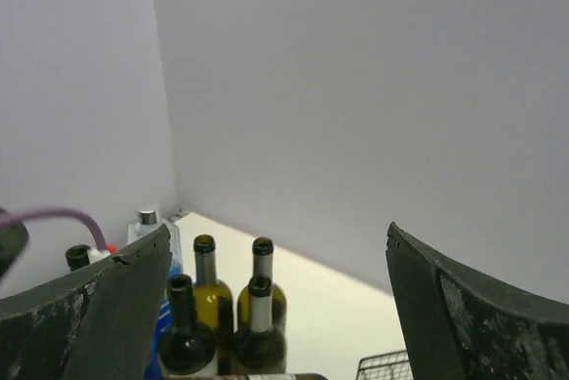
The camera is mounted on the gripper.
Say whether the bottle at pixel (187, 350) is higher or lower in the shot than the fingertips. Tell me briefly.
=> The bottle at pixel (187, 350) is lower in the shot.
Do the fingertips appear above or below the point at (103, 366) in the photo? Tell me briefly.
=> The fingertips appear above the point at (103, 366) in the photo.
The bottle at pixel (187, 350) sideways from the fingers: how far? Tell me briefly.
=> 121 mm to the left, more or less.
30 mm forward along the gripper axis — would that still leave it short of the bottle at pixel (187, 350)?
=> yes
